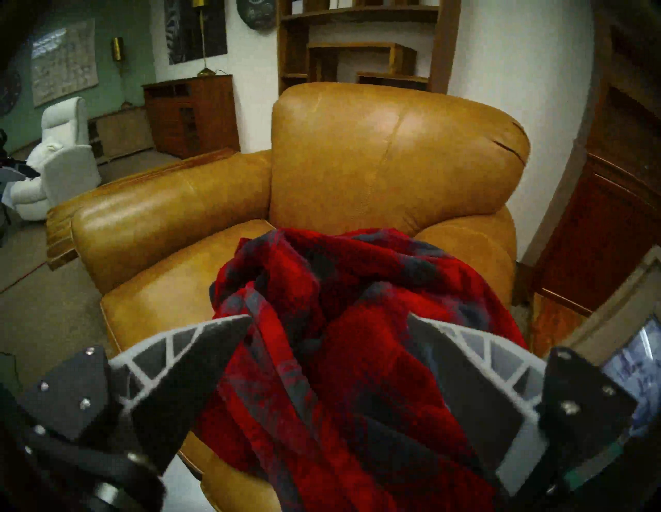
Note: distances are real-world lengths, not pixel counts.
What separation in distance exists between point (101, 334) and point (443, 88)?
7.078 ft

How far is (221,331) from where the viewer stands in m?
0.092

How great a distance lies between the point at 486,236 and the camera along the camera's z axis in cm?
53.4

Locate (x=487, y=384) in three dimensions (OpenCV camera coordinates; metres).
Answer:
(0.043, 0.036, 0.061)

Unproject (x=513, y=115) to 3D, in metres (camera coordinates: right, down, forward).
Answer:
(1.008, -0.734, 1.172)

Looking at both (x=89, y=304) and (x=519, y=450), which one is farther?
(x=89, y=304)

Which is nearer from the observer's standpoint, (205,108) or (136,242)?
(136,242)

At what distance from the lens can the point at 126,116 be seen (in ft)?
10.437

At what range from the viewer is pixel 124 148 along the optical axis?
3.369 metres

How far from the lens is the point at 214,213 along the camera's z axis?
2.497 feet

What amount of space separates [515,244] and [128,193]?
3.482 ft

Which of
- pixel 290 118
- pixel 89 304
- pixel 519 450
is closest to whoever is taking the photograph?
pixel 519 450

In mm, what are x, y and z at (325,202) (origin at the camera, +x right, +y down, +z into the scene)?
(-3, -140, 711)

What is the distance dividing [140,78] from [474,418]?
535.5cm

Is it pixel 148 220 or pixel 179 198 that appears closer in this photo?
pixel 148 220

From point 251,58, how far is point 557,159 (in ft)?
8.449

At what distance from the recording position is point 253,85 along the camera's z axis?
2.296 m

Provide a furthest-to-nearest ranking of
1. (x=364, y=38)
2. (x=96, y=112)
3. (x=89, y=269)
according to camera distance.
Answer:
(x=96, y=112) → (x=364, y=38) → (x=89, y=269)

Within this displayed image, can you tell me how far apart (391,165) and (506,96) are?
1153mm

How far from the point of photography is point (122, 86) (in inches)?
126.27

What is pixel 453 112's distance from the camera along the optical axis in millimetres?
554

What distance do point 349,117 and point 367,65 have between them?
125.4 cm

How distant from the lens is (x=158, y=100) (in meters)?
2.824
